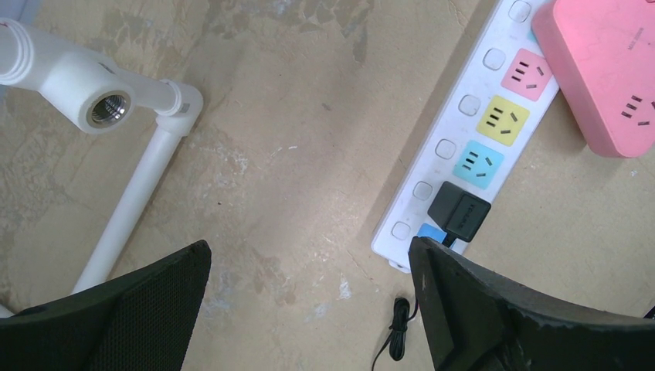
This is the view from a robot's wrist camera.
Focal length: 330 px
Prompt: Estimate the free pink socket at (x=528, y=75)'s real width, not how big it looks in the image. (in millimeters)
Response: 34mm

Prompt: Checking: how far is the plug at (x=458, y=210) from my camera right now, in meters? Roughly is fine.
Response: 0.25m

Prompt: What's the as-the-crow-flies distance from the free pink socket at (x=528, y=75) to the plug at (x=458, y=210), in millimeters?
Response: 133mm

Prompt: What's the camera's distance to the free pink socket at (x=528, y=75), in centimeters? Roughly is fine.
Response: 27cm

